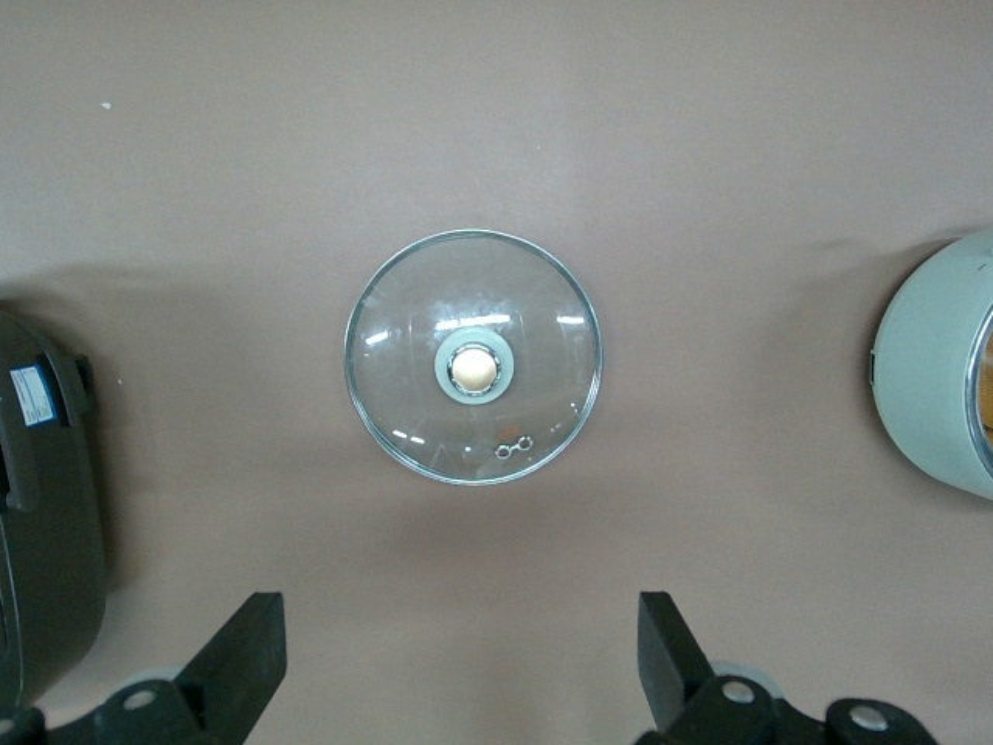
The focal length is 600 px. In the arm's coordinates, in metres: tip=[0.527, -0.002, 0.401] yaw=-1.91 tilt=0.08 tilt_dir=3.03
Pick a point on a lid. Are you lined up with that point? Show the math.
Lid: pixel (474, 356)
Where the gripper would land: (481, 384)
Gap right in the picture ≈ -0.005 m
Gap up in the picture ≈ 0.024 m
Picture right, in the arm's axes = (cos(yaw), sin(yaw)) = (cos(-1.91), sin(-1.91)) = (-0.333, -0.943)
Picture up, in the arm's axes = (-sin(yaw), cos(yaw)) = (0.943, -0.333)
Move = gap right * picture right + gap up * picture up = -0.005 * (-0.333, -0.943) + 0.024 * (0.943, -0.333) = (0.024, -0.003) m
New position = tip + move = (0.527, -0.002) + (0.024, -0.003) = (0.551, -0.005) m
Distance to move = sqrt(0.024^2 + (-0.003)^2) = 0.024 m
Lined up (within 0.02 m)? 0.024 >= 0.02, so no
